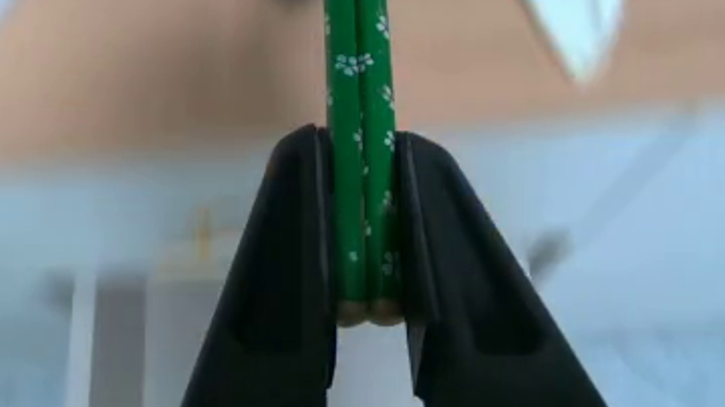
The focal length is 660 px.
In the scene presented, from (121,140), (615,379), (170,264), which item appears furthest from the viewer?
(615,379)

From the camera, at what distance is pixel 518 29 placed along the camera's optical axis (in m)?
0.283

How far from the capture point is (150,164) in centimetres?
26.7

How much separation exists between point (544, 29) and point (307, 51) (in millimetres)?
102

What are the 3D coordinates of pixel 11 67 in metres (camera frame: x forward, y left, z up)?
(0.280, 0.157, 0.061)

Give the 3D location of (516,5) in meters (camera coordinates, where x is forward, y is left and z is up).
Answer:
(0.286, -0.066, 0.086)

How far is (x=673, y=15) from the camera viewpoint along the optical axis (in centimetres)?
29.4

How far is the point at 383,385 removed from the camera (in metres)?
0.580

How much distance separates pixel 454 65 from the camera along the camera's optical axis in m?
0.278

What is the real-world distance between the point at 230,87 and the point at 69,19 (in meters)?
0.087

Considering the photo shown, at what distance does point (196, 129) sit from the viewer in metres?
0.269

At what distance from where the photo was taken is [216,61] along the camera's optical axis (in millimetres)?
282

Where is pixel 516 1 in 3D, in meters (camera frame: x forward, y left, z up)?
(0.286, -0.066, 0.088)

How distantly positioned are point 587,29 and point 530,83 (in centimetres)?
3.0

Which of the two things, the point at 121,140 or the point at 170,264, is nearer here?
the point at 121,140

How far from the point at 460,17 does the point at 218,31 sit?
0.107 m

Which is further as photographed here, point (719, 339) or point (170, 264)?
point (719, 339)

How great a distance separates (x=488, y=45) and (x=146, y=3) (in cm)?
15.6

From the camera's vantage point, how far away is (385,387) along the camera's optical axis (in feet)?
1.904

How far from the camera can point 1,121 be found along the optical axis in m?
0.268

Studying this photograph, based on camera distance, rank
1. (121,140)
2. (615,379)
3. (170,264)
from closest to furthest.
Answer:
(121,140), (170,264), (615,379)

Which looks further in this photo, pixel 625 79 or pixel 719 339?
pixel 719 339

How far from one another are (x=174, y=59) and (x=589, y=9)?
0.176 m
